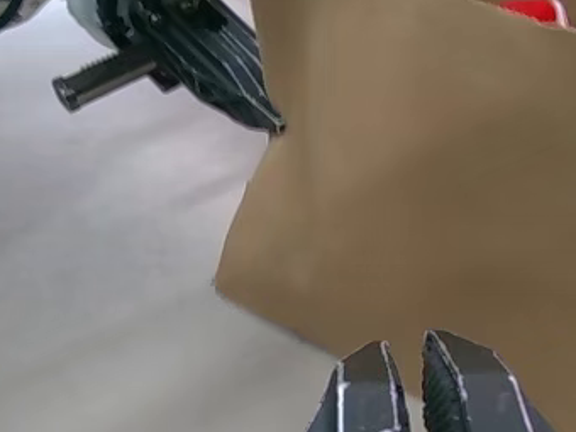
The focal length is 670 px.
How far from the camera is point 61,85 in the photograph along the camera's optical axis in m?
0.275

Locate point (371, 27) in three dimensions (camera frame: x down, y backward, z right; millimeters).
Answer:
(-50, -182, 23)

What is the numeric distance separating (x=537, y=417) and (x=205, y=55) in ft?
0.723

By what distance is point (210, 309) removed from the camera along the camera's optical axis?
26.9 cm

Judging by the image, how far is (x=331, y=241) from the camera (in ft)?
0.739

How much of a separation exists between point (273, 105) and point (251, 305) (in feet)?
0.272

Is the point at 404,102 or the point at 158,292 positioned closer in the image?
the point at 404,102

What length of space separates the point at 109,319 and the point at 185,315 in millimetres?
30

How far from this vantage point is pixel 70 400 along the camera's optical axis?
237mm

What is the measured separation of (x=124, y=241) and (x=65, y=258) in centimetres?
2.6

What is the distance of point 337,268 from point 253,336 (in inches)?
2.01

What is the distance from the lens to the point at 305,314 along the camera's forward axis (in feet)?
0.810

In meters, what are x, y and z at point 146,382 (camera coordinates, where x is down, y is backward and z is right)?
(0.061, -0.242, -0.051)

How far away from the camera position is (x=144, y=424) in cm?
22.8

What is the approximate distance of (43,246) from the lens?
0.301 meters

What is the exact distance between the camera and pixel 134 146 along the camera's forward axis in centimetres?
35.4

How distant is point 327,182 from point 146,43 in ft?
0.364

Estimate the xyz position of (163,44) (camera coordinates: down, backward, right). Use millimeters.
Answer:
(-65, -269, -47)

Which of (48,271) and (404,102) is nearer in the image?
(404,102)

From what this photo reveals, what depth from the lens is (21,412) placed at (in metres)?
0.234
